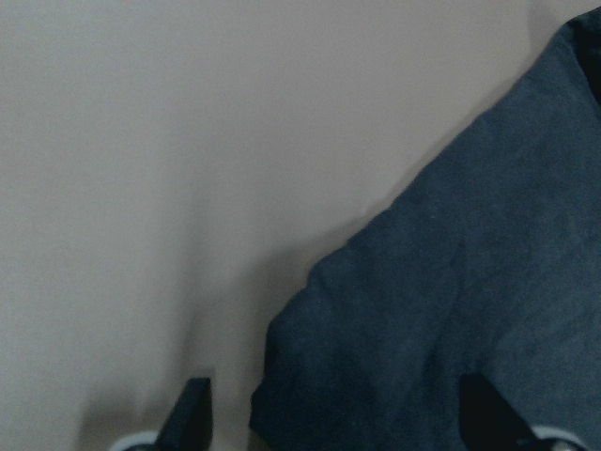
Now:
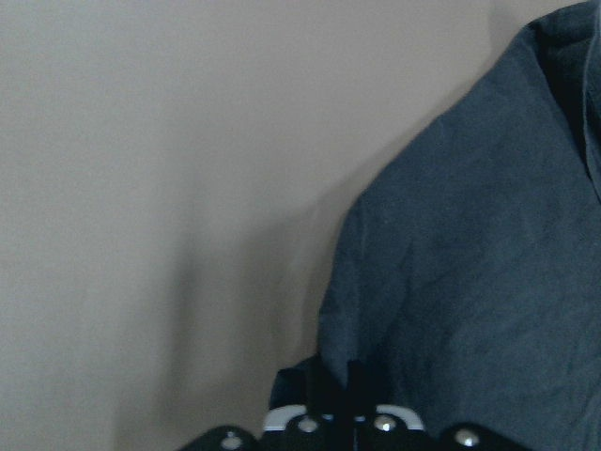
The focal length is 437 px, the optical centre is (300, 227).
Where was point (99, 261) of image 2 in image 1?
[165, 245]
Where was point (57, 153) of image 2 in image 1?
[126, 146]
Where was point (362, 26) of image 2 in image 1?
[394, 29]
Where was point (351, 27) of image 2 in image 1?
[384, 30]
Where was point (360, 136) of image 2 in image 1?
[394, 132]
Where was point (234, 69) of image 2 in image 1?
[278, 69]
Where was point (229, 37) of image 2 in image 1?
[273, 39]
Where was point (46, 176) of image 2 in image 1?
[117, 167]
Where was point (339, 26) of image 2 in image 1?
[373, 29]
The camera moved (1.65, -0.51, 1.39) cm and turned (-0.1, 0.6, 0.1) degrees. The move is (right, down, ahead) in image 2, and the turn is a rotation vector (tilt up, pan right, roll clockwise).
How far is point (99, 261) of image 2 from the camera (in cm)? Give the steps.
Same point in image 1: (165, 245)
Lens distortion: small
With the camera's turn undone = (165, 245) rotated by (0.1, -0.6, -0.1) degrees = (160, 245)
Disparity in x = 160 - 99 = 61 px
Pixels from centre = 160 - 300 = -140 px
Depth = (focal length × move right - pixels from centre × move ahead) / disparity = (437 × 1.65 - (-140) × 1.39) / 61 = (721.05 - (-194.6)) / 61 = 915.65 / 61 = 15.0 cm
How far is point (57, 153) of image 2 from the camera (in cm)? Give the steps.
Same point in image 1: (126, 146)
Lens distortion: small
With the camera's turn undone = (126, 146) rotated by (0.1, -0.6, -0.1) degrees = (120, 145)
Disparity in x = 120 - 57 = 63 px
Pixels from centre = 120 - 300 = -180 px
Depth = (focal length × move right - pixels from centre × move ahead) / disparity = (437 × 1.65 - (-180) × 1.39) / 63 = (721.05 - (-250.2)) / 63 = 971.25 / 63 = 15.4 cm
